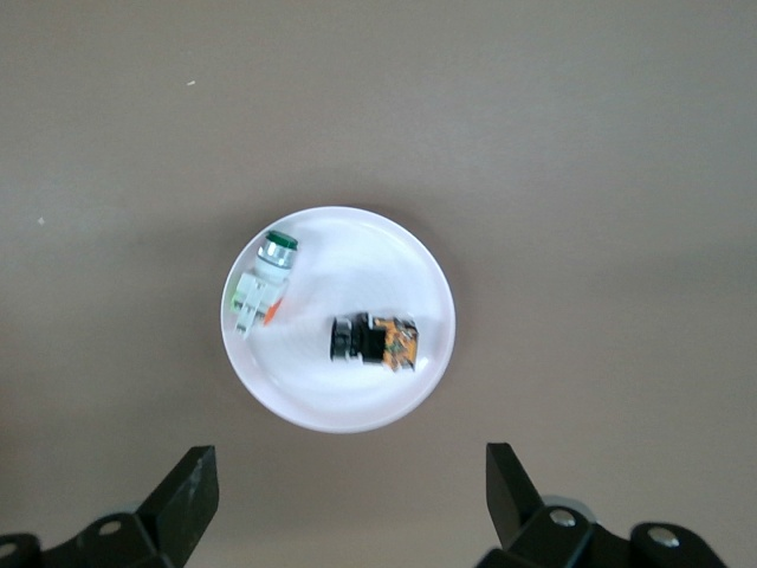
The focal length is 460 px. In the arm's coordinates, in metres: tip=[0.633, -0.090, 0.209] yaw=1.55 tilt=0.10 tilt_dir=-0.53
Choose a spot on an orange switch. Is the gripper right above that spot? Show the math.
Orange switch: pixel (374, 341)
Going straight down, the gripper lands at: (378, 305)
Error right in the picture ≈ -0.003 m
Error up in the picture ≈ -0.022 m
Picture right, in the arm's axes = (cos(yaw), sin(yaw)) = (cos(1.55), sin(1.55)) = (0.021, 1.000)
Picture up, in the arm's axes = (-sin(yaw), cos(yaw)) = (-1.000, 0.021)
Move = error right × picture right + error up × picture up = -0.003 × (0.021, 1.000) + (-0.022) × (-1.000, 0.021) = (0.022, -0.003) m
Goal = tip + move = (0.633, -0.090) + (0.022, -0.003) = (0.655, -0.093) m
Length of the move = √(0.022² + (-0.003)²) = 0.022 m
Lined up (within 0.02 m)? 0.022 ≥ 0.02, so no
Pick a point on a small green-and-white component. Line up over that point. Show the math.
Small green-and-white component: pixel (261, 283)
Going straight down, the gripper lands at: (378, 305)
Error right in the picture ≈ -0.084 m
Error up in the picture ≈ 0.025 m
Picture right, in the arm's axes = (cos(yaw), sin(yaw)) = (cos(1.55), sin(1.55)) = (0.021, 1.000)
Picture up, in the arm's axes = (-sin(yaw), cos(yaw)) = (-1.000, 0.021)
Move = error right × picture right + error up × picture up = -0.084 × (0.021, 1.000) + 0.025 × (-1.000, 0.021) = (-0.027, -0.083) m
Goal = tip + move = (0.633, -0.090) + (-0.027, -0.083) = (0.606, -0.173) m
Length of the move = √((-0.027)² + (-0.083)²) = 0.087 m
Lined up to begin with (within 0.02 m)? 0.087 ≥ 0.02, so no
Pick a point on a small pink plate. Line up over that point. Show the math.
Small pink plate: pixel (344, 407)
Going straight down, the gripper lands at: (378, 305)
Error right in the picture ≈ -0.029 m
Error up in the picture ≈ -0.090 m
Picture right, in the arm's axes = (cos(yaw), sin(yaw)) = (cos(1.55), sin(1.55)) = (0.021, 1.000)
Picture up, in the arm's axes = (-sin(yaw), cos(yaw)) = (-1.000, 0.021)
Move = error right × picture right + error up × picture up = -0.029 × (0.021, 1.000) + (-0.090) × (-1.000, 0.021) = (0.089, -0.031) m
Goal = tip + move = (0.633, -0.090) + (0.089, -0.031) = (0.722, -0.121) m
Length of the move = √(0.089² + (-0.031)²) = 0.094 m
Lined up to begin with (within 0.02 m)? 0.094 ≥ 0.02, so no
